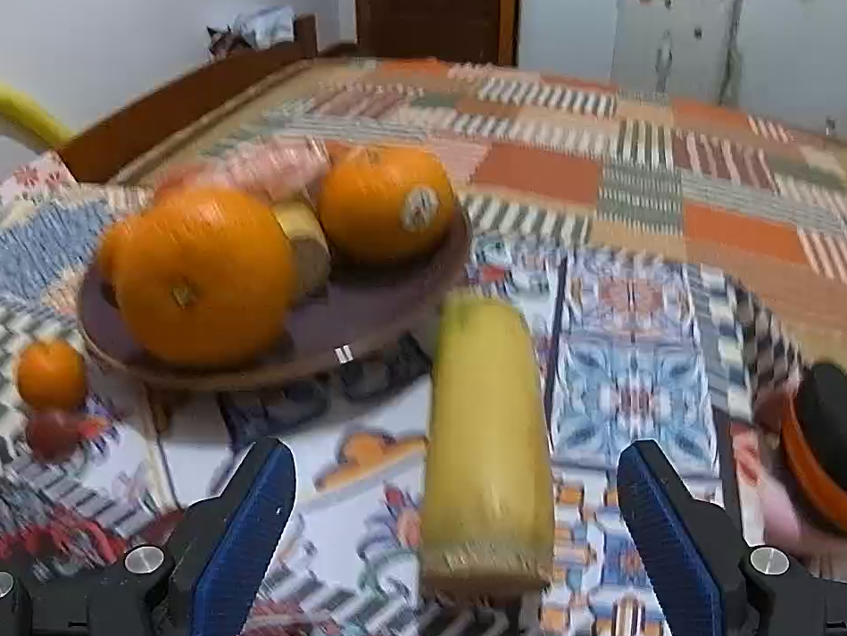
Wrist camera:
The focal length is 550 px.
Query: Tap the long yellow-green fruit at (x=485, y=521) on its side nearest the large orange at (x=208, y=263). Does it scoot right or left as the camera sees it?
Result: Right.
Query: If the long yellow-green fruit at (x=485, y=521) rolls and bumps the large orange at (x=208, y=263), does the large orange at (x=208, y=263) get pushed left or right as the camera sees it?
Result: Left.
